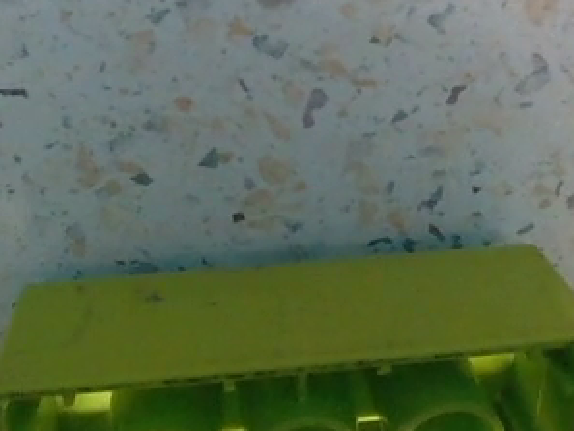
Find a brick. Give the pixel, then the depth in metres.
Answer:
[290, 424], 0.087 metres

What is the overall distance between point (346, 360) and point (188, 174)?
1.14 inches

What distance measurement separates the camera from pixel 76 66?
84 millimetres

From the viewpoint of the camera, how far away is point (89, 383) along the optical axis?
0.08 metres

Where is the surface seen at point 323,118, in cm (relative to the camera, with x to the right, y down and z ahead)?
(0.4, -1.2, 9.0)

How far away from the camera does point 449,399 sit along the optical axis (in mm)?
89

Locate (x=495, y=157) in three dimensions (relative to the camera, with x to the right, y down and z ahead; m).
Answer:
(0.026, -0.007, 0.095)

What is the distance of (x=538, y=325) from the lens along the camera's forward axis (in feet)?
0.28

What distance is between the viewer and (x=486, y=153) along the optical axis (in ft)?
0.31

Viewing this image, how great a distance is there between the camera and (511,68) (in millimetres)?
90

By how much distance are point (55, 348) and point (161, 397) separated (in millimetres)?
13

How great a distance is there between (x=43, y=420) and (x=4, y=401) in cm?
1.4

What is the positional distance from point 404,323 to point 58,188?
0.04m

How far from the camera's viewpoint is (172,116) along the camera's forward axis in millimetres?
88

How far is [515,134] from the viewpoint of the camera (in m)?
0.09
